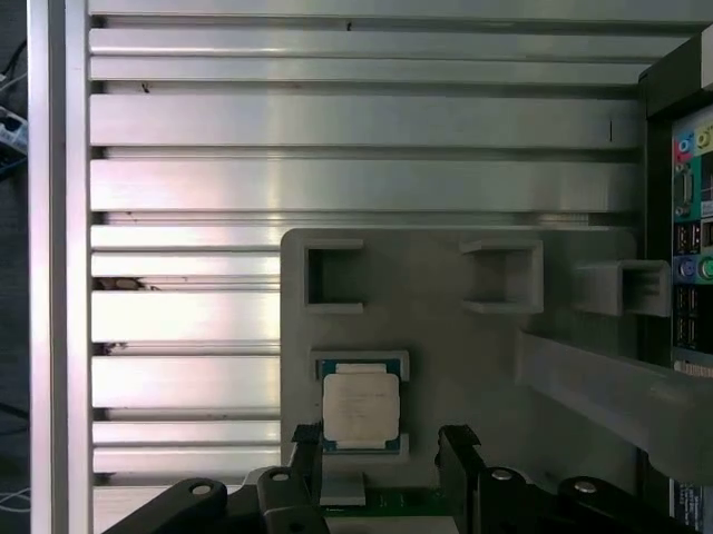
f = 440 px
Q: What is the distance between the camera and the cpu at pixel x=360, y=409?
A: 24.7 centimeters, roughly.
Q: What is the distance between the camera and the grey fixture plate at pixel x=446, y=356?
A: 26.3 centimeters, roughly.
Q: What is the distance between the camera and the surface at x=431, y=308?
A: 26.3 centimeters, roughly.
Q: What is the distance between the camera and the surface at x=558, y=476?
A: 26.6 centimeters, roughly.
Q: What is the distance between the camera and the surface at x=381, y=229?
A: 26.2 centimeters, roughly.
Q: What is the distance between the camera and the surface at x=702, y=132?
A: 23.3 centimeters, roughly.
